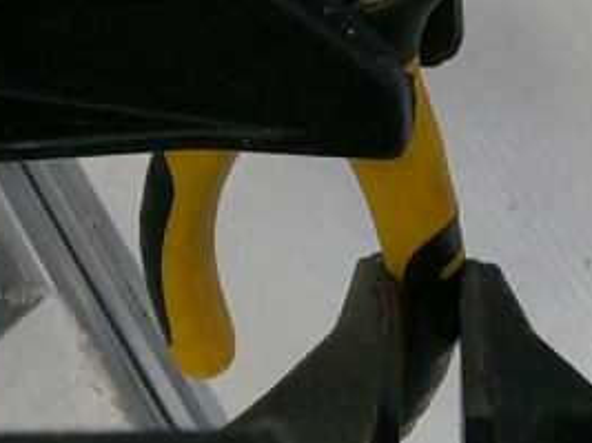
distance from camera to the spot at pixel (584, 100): 31.4 centimeters.
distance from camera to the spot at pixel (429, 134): 12.1 centimeters.
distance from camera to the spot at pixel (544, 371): 9.4 centimeters.
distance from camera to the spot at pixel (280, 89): 11.0 centimeters.
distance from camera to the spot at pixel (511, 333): 10.5 centimeters.
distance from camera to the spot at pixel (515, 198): 33.0 centimeters.
